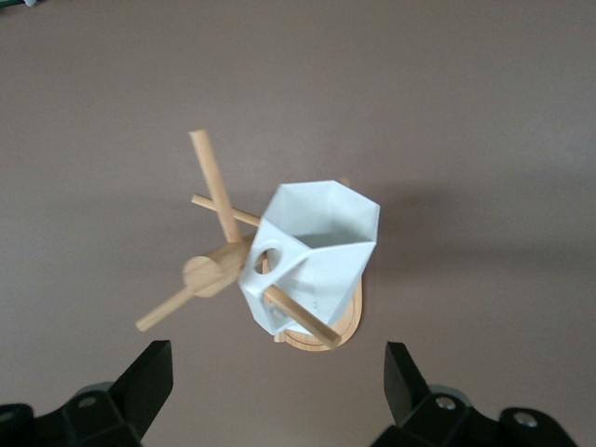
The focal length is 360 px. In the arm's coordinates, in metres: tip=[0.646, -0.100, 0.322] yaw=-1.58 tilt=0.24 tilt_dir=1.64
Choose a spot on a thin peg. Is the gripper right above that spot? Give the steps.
Thin peg: at (301, 314)
Spot straight below the gripper: (303, 325)
Error right in the picture ≈ -0.002 m
Error up in the picture ≈ 0.006 m
Picture right, in the arm's axes = (cos(yaw), sin(yaw)) = (cos(-1.58), sin(-1.58)) = (-0.009, -1.000)
Picture up, in the arm's axes = (-sin(yaw), cos(yaw)) = (1.000, -0.009)
Move = error right × picture right + error up × picture up = -0.002 × (-0.009, -1.000) + 0.006 × (1.000, -0.009) = (0.006, 0.002) m
New position = tip + move = (0.646, -0.100) + (0.006, 0.002) = (0.652, -0.098) m
Distance to move = √(0.006² + 0.002²) = 0.006 m
Lined up (within 0.02 m)? 0.006 < 0.02, so yes
